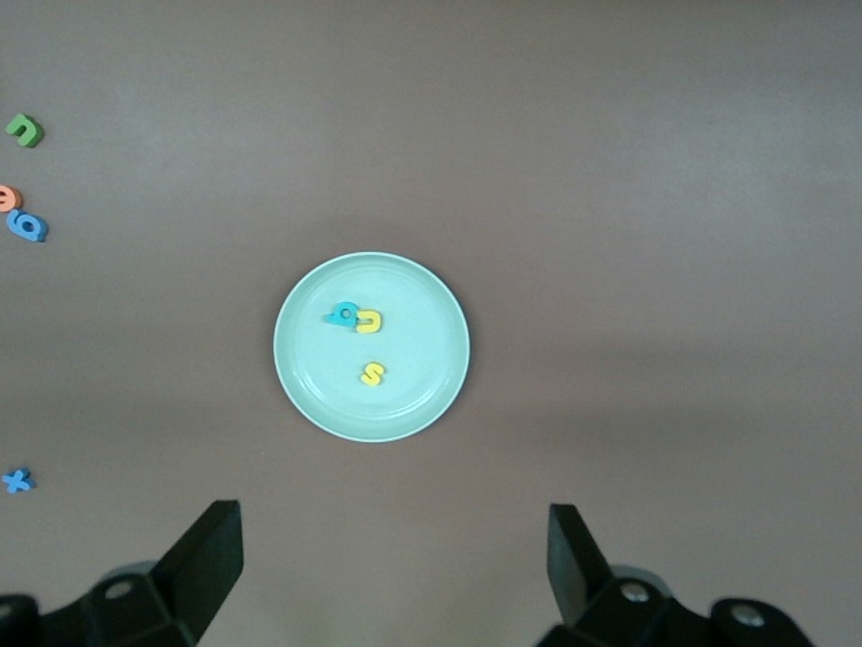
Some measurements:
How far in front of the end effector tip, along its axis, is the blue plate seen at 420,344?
Close to 38.7cm.

